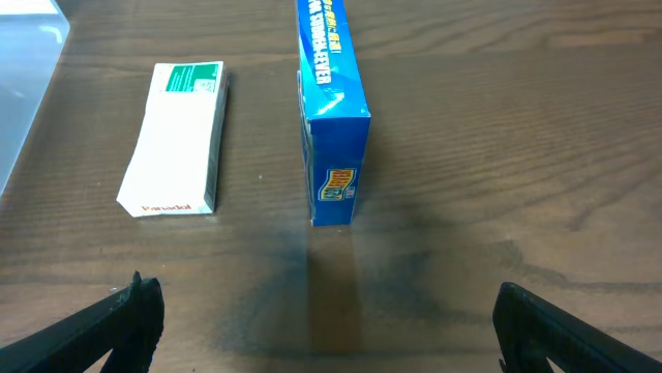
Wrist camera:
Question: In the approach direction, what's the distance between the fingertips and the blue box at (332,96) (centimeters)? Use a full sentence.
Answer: Along the gripper's pointing direction, the blue box at (332,96) lies ahead of the fingertips by 6.2 centimeters.

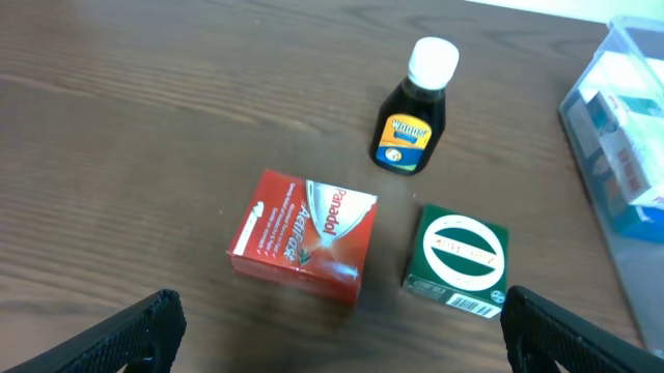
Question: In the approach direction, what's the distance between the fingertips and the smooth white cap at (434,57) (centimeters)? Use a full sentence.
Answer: Along the gripper's pointing direction, the smooth white cap at (434,57) lies ahead of the fingertips by 16.4 centimeters.

